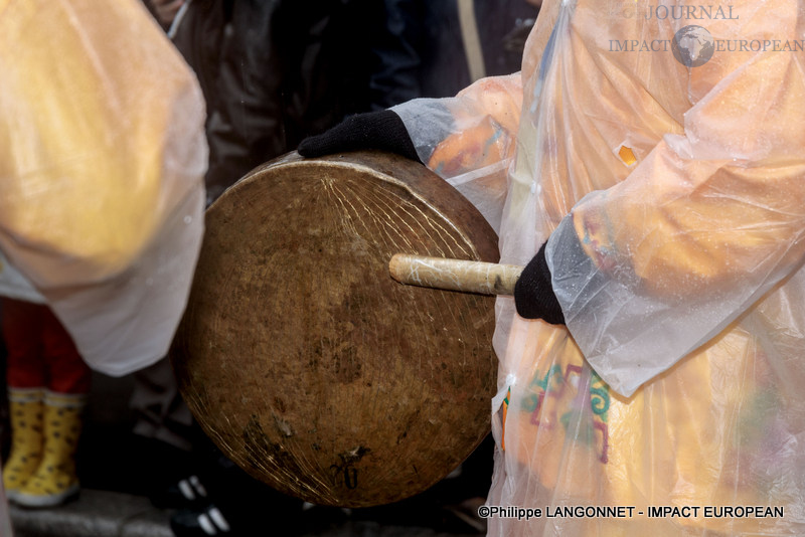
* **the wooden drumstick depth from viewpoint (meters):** 1.58
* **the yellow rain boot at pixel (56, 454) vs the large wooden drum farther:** yellow rain boot
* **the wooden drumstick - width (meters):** 0.04
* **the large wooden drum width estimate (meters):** 0.46
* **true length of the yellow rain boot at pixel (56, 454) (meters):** 0.25
